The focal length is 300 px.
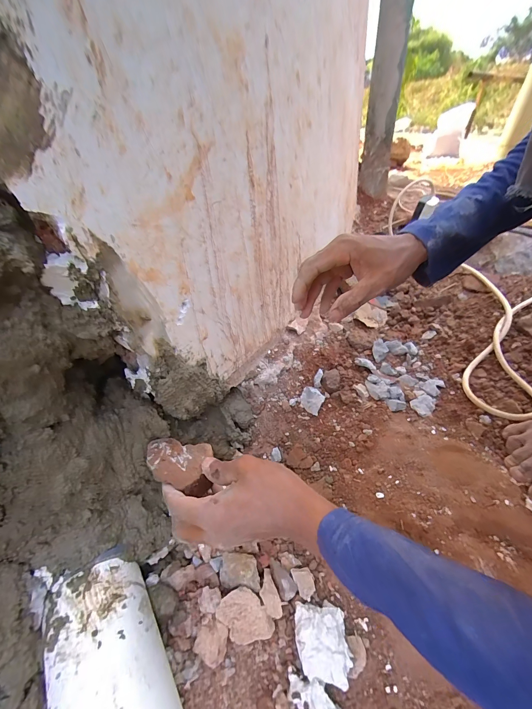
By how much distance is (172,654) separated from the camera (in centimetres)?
29.9

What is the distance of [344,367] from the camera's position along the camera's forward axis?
52.2 cm

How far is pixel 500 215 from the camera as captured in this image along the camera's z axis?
32.2cm

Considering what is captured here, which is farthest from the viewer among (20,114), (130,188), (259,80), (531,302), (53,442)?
(531,302)

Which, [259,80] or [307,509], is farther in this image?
[259,80]

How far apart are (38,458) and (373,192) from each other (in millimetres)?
1783

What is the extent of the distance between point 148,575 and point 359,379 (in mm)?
396

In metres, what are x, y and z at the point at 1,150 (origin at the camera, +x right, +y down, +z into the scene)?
(-0.143, -0.111, 0.160)

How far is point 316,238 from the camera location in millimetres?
612

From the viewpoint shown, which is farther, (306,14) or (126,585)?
(306,14)

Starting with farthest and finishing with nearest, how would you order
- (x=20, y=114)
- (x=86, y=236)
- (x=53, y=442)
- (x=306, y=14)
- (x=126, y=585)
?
(x=306, y=14), (x=126, y=585), (x=53, y=442), (x=86, y=236), (x=20, y=114)

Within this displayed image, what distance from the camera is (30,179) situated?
0.172 m

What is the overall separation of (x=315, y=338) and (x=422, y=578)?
0.411m

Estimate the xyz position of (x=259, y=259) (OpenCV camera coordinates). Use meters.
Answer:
(-0.009, -0.131, 0.408)

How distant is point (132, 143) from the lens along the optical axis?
0.711 feet

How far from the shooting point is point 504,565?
0.291 m

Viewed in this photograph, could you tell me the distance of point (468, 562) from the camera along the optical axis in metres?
0.294

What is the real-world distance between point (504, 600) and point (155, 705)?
0.869ft

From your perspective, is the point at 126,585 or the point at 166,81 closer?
the point at 166,81

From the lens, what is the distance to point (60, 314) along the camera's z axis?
21.6cm

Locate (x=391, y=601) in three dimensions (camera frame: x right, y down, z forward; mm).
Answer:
(78, 154, 184)

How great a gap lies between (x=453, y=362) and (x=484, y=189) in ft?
1.020

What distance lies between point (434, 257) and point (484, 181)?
0.315 ft
